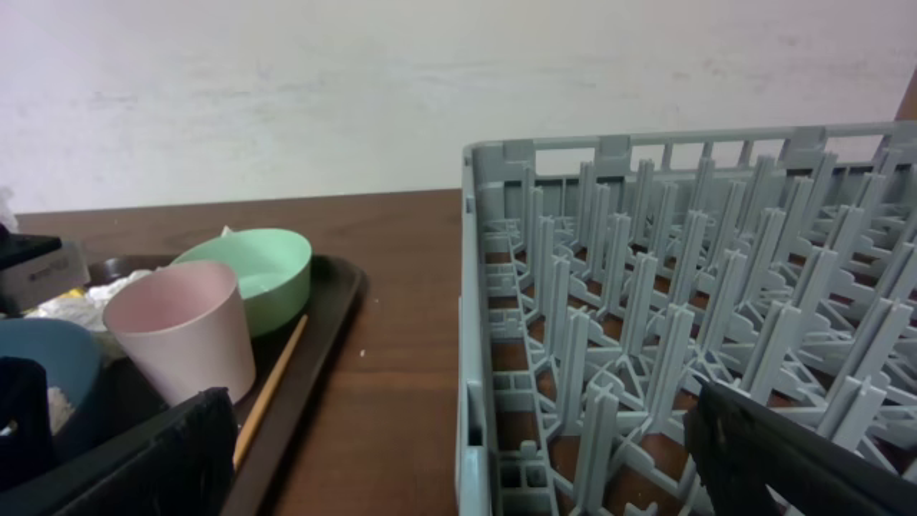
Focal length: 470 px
Hooking the pink cup and towing it leftward across the picture would take it which way, toward the centre or away from the centre?
[A] toward the centre
[B] away from the centre
B
If you kept only the pixel columns with index below width / 2, would the mint green bowl at (265, 252) still be visible?
[A] yes
[B] no
A
If someone accidentally deleted half the image and the mint green bowl at (265, 252) survived, which half went, left or right?
[A] left
[B] right
B
